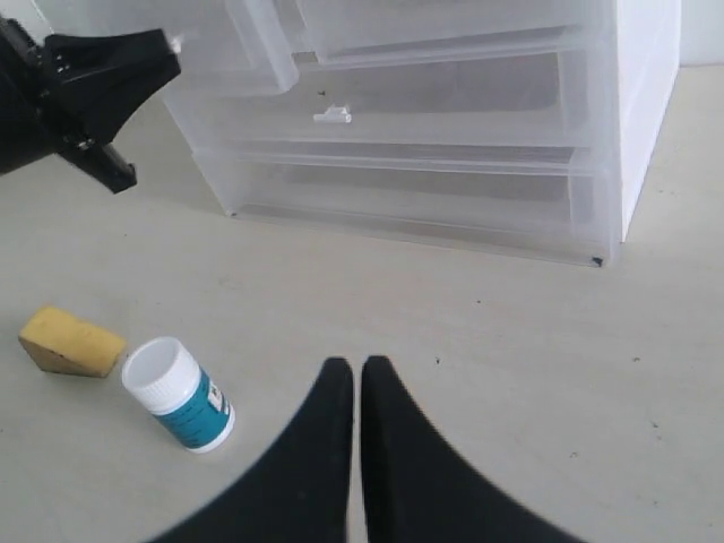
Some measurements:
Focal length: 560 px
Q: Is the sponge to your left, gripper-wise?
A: Yes
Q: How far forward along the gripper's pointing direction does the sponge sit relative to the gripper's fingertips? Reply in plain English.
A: Depth-wise, along the approach, the sponge lies in front of the fingers by 27.4cm.
